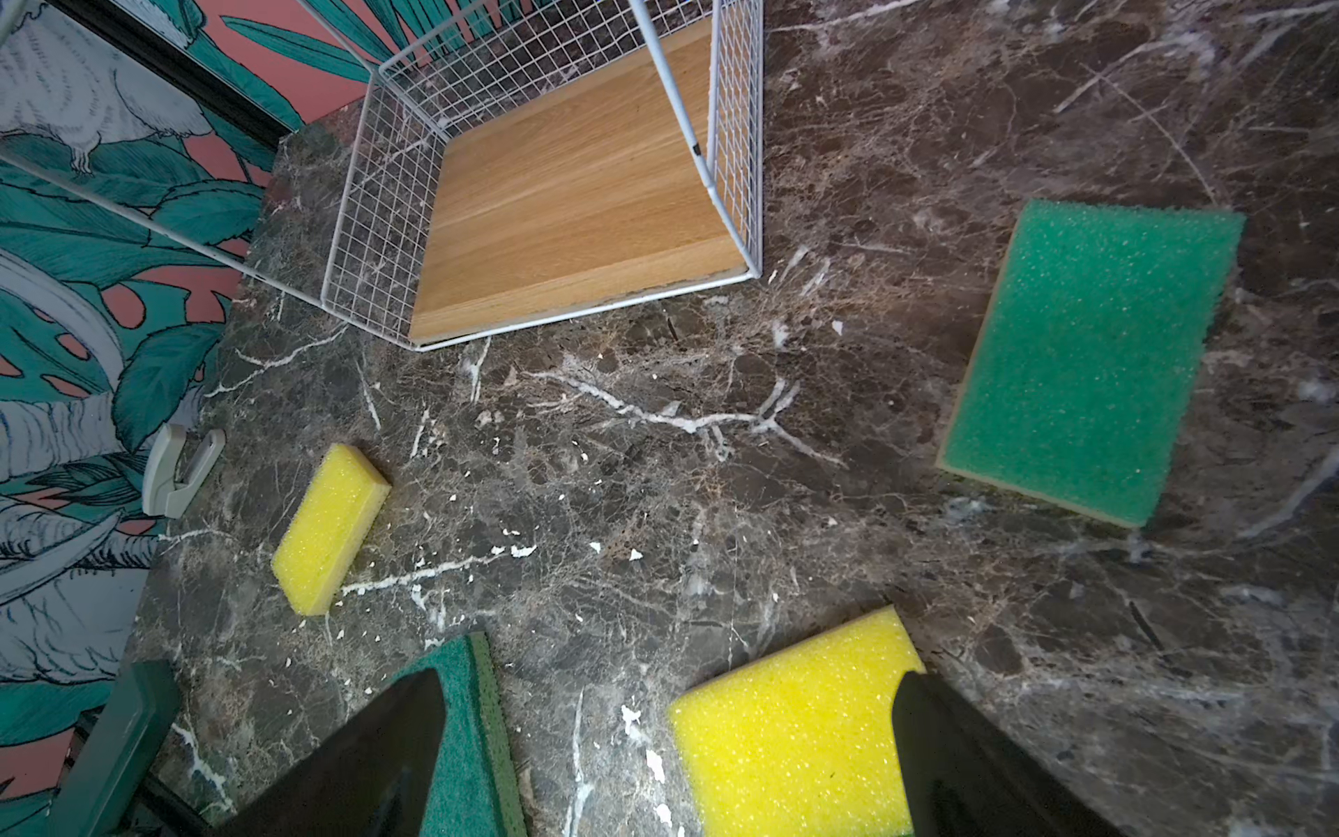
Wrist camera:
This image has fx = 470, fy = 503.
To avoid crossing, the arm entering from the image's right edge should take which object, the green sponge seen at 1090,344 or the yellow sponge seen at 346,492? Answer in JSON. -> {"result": "the green sponge"}
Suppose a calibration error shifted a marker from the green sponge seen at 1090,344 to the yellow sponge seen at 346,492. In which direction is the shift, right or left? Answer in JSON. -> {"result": "left"}
